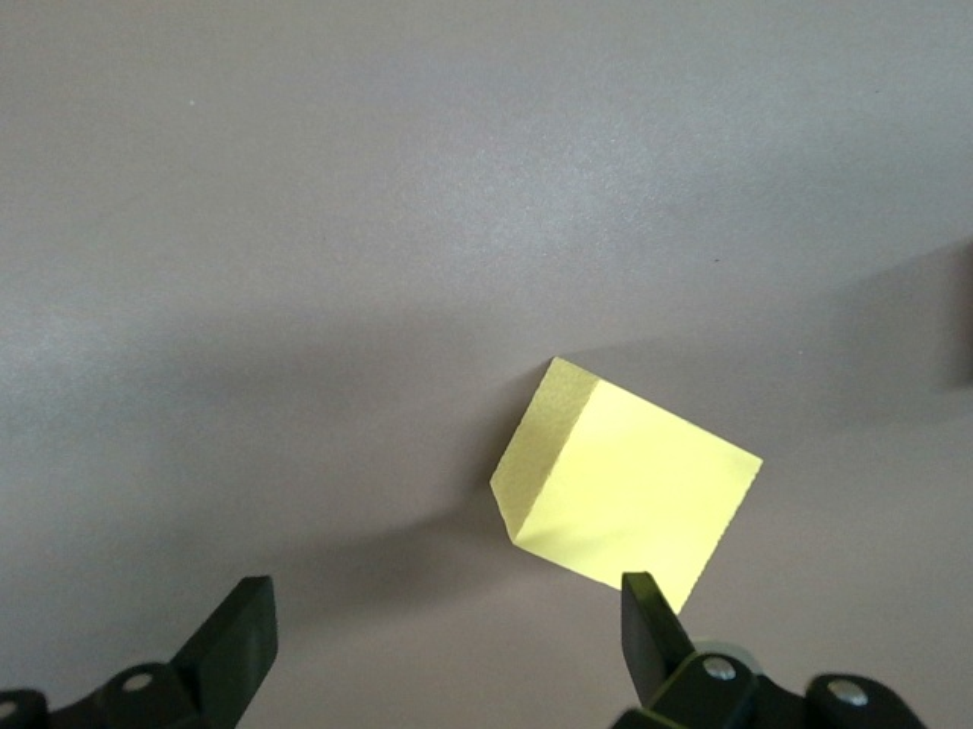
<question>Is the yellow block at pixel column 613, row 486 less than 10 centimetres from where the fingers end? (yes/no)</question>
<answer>yes</answer>
